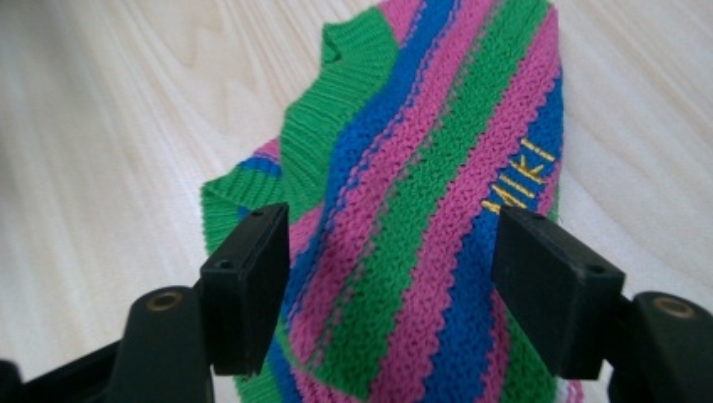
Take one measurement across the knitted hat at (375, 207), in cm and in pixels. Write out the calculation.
Real size ~ 13.5 cm
Opposite edges: (203, 218), (554, 196)
Size in pixels = sqrt((554 - 203)**2 + (218 - 196)**2) = 352 px
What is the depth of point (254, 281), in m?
0.070
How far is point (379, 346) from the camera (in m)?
0.093
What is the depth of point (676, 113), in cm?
14.5
